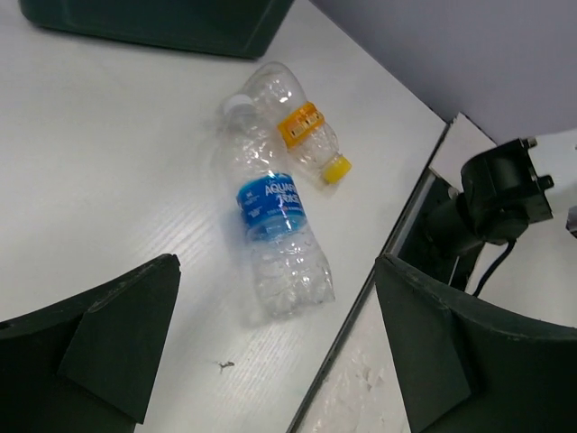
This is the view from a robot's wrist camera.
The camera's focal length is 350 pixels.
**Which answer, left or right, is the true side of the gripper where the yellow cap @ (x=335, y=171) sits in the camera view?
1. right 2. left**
1

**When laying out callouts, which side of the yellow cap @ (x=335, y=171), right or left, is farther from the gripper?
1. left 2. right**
2

